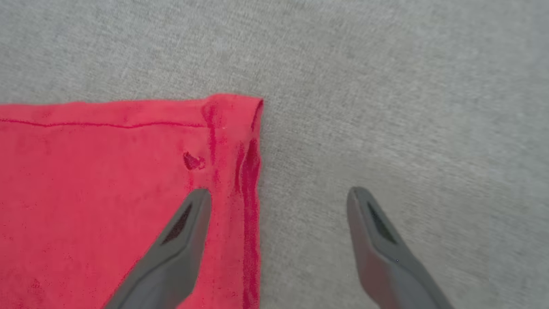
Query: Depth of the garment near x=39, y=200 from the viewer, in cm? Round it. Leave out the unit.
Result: 15
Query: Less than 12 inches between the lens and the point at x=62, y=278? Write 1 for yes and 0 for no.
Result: 1
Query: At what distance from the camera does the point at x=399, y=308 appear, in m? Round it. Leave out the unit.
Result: 0.07
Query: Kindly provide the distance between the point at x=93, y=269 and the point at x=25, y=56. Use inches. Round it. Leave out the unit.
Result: 4
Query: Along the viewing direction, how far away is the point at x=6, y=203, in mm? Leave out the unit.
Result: 146
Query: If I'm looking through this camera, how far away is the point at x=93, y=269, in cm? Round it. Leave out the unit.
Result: 14
